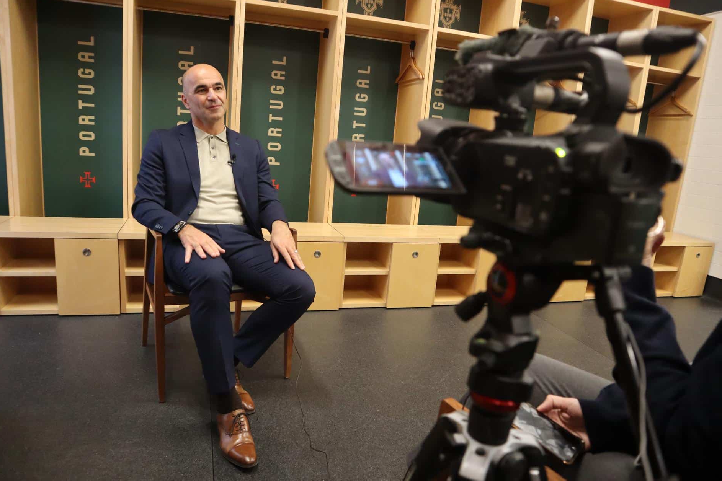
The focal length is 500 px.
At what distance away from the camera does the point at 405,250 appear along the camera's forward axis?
3.17 m

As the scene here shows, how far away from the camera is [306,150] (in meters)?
3.69

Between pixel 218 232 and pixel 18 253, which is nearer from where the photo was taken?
pixel 218 232

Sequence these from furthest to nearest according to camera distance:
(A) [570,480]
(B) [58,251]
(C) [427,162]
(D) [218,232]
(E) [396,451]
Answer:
(B) [58,251] → (D) [218,232] → (E) [396,451] → (A) [570,480] → (C) [427,162]

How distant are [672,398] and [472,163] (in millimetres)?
571

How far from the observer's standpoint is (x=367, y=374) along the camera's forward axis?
7.63 feet

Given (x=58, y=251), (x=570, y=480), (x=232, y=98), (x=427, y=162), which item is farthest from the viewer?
(x=232, y=98)

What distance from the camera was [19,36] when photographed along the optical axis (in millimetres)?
2785

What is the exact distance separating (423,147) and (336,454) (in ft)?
4.44

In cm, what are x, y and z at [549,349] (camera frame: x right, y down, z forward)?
(105, 61, 276)

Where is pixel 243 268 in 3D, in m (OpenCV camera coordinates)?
(-0.48, 0.12, 2.03)

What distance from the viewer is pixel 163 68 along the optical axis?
3269mm

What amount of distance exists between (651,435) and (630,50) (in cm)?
48

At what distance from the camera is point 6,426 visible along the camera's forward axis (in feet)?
5.71

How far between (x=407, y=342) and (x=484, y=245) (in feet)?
6.95

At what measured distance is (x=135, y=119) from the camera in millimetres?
3008

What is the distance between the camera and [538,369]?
1407mm

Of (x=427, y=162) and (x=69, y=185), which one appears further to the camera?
(x=69, y=185)

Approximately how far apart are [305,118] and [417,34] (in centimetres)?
97

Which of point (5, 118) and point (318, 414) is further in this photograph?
point (5, 118)

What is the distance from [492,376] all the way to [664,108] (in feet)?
15.0

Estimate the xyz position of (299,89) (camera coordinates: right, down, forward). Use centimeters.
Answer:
(-44, -108, 357)

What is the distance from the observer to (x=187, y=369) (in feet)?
7.35
